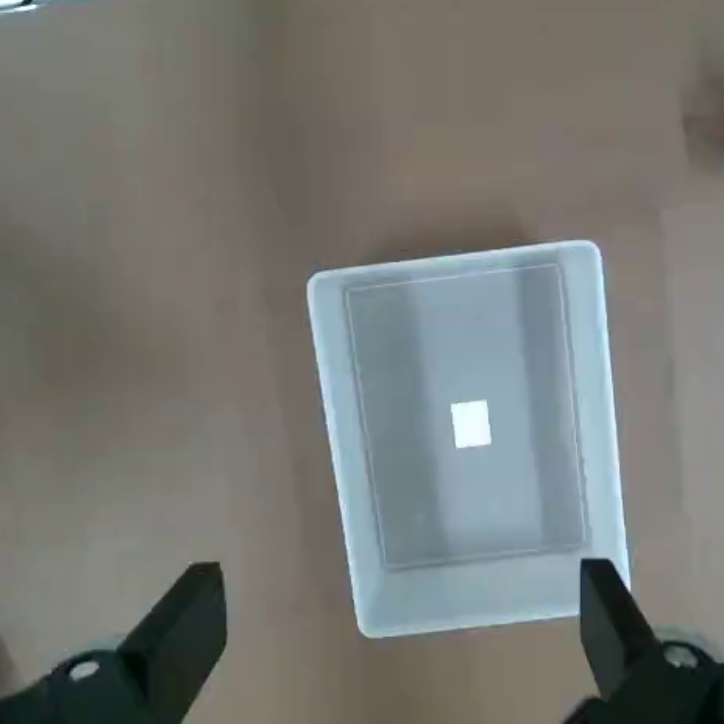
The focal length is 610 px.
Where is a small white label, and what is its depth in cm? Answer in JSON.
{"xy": [472, 426], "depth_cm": 60.3}
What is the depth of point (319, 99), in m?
0.567
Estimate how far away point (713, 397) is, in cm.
59.6
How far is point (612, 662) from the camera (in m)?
0.111
